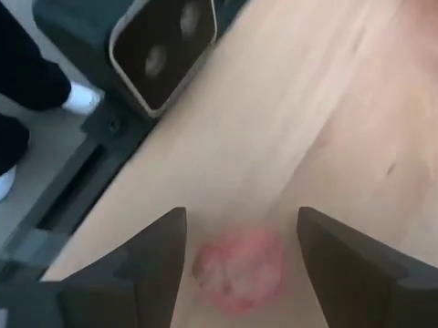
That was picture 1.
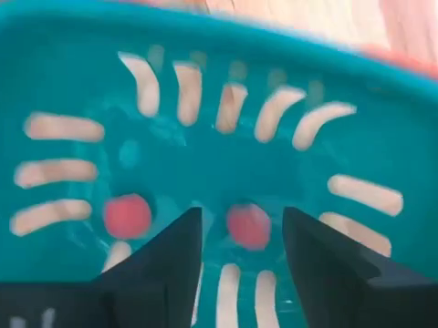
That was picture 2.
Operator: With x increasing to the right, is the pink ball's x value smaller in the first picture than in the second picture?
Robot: no
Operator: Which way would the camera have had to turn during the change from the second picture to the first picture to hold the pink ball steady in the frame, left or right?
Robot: right
